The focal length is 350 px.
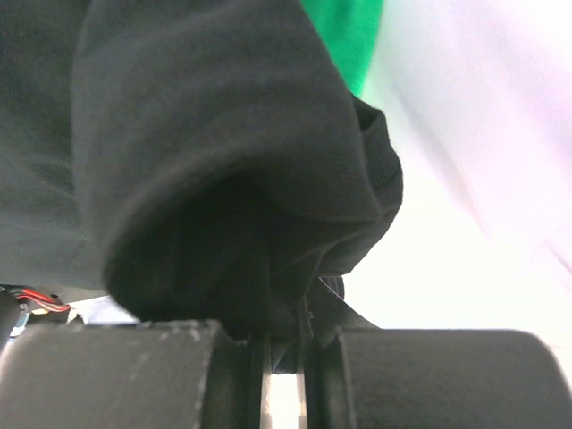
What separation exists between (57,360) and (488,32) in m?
0.214

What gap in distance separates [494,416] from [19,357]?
43 millimetres

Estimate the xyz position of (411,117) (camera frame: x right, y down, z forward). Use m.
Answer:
(0.076, -0.062, 0.211)

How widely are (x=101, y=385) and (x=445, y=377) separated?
0.031 m

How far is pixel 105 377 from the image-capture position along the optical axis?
0.102 ft

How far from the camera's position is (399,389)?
0.100ft

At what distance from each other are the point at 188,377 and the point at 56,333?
0.047 feet

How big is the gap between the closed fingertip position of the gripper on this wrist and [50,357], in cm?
11.9

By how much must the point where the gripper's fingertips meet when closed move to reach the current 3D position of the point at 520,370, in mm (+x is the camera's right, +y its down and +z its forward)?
(22, -4, -118)

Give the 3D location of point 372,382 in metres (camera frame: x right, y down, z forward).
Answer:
(0.008, 0.014, 0.031)

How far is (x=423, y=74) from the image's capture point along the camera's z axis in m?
0.192

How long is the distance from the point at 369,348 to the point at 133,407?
0.071 ft

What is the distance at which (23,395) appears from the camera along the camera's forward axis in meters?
0.030

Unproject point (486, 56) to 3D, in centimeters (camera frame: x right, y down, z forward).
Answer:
(10.4, -8.5, 17.9)

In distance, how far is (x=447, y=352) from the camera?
3.2 centimetres

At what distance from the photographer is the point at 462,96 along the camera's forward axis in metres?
0.195

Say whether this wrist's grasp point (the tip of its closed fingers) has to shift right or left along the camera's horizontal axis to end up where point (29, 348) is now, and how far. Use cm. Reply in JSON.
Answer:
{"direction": "left", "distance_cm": 2.3}

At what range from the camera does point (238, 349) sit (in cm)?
4.1

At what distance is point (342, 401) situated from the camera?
0.124ft

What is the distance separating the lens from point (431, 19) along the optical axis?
172mm
